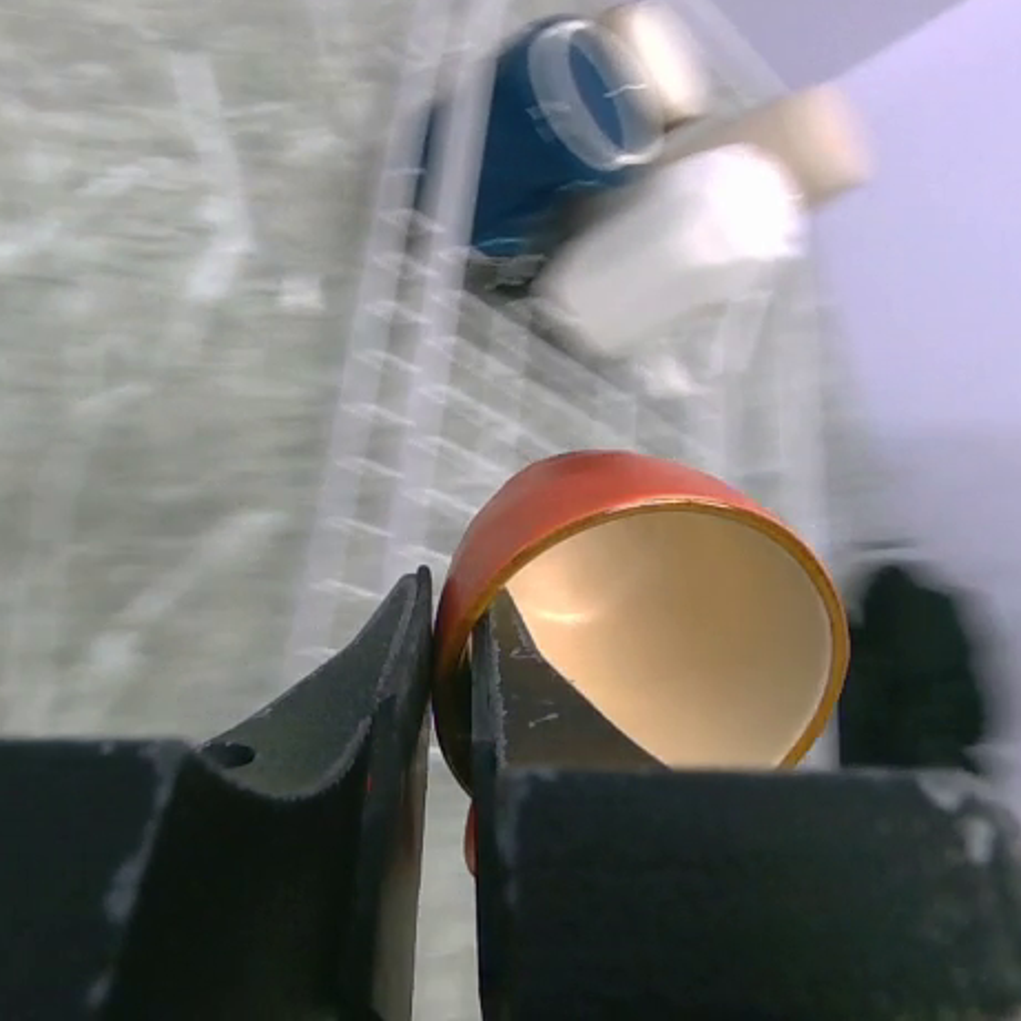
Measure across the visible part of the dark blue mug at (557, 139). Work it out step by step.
Actual span: about 8.0 cm
Edges: (487, 129), (654, 154)
Apparent span = sqrt((654 - 487)^2 + (154 - 129)^2) = 169 px
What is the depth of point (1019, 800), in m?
0.770
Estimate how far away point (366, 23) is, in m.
0.497
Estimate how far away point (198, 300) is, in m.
0.377
